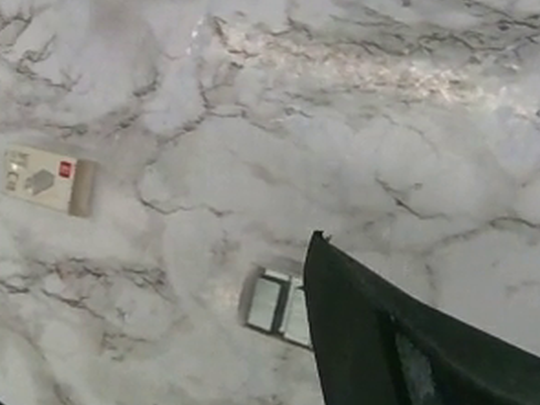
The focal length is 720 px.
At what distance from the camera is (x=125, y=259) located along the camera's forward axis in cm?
37.6

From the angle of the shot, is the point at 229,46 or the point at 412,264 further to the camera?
the point at 229,46

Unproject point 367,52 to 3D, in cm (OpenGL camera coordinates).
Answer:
(4.1, 6.6, -32.1)

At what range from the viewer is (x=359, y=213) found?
0.322 meters

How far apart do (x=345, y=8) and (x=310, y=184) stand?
0.080 m

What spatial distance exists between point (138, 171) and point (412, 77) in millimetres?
147

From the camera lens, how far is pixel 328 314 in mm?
132

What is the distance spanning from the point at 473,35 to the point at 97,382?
0.252m

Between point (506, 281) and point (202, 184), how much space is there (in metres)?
0.143

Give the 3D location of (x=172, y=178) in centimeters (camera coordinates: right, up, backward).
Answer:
(-5.0, 1.2, -36.3)

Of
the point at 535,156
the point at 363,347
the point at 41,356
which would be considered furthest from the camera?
the point at 41,356

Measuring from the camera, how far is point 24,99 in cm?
41.0

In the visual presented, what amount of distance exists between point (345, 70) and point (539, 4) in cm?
8.0

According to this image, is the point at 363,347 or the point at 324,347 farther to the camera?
the point at 324,347

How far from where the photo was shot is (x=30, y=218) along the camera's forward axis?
1.333 ft

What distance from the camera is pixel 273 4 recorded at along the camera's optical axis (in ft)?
1.117

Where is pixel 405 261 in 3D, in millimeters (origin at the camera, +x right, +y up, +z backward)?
(55, -24, -313)

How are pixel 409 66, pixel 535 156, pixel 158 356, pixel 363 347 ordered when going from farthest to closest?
pixel 158 356
pixel 409 66
pixel 535 156
pixel 363 347

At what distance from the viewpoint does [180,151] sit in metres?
0.362

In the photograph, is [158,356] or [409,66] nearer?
[409,66]

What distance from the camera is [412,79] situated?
313 millimetres

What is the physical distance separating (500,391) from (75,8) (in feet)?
1.199

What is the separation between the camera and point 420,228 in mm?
311
